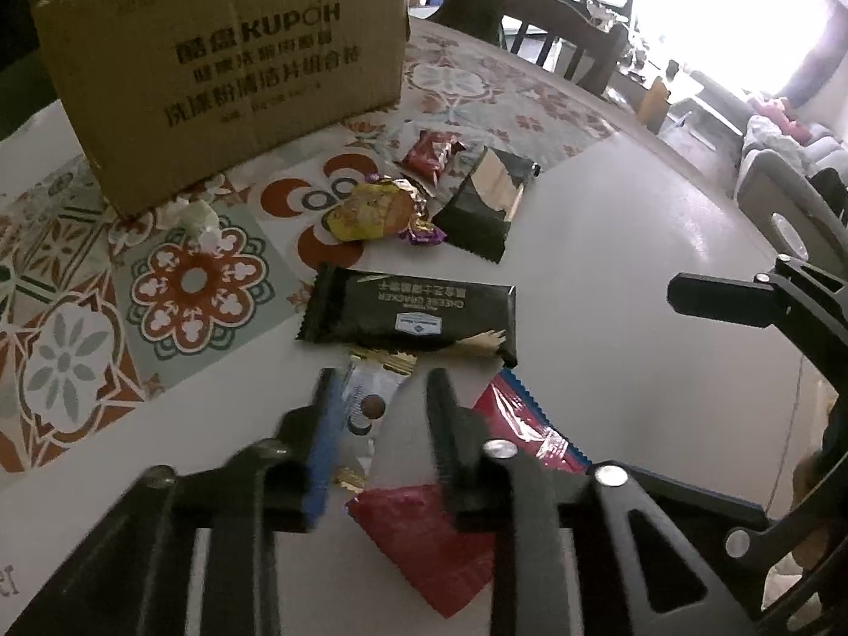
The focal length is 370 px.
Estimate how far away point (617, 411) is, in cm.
13.7
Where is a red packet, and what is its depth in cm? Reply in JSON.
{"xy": [437, 547], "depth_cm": 9.6}
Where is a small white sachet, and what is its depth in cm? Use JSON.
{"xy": [367, 407], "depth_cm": 13.8}
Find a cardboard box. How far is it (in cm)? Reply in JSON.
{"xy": [225, 73], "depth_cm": 17.1}
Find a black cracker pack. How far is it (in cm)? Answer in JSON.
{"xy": [410, 315], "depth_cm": 15.2}
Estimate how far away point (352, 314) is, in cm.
15.5
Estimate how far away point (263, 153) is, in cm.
23.4
